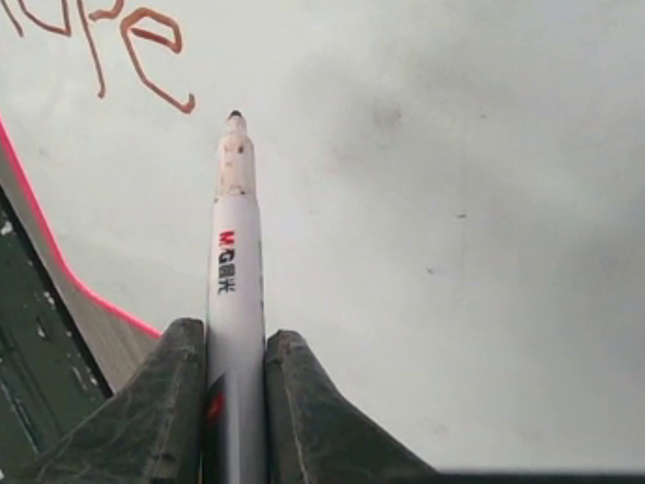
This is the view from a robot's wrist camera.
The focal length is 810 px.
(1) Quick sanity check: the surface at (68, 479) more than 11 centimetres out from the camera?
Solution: no
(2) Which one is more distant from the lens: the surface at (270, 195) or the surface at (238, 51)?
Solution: the surface at (270, 195)
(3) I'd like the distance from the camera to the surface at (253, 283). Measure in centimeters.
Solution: about 14.3 centimetres
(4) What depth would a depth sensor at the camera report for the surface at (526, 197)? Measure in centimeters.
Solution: about 20.2 centimetres
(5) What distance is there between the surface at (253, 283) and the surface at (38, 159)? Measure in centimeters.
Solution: about 23.4 centimetres
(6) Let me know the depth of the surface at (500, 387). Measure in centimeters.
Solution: about 27.2 centimetres
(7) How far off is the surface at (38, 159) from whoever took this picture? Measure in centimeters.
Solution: about 34.4 centimetres
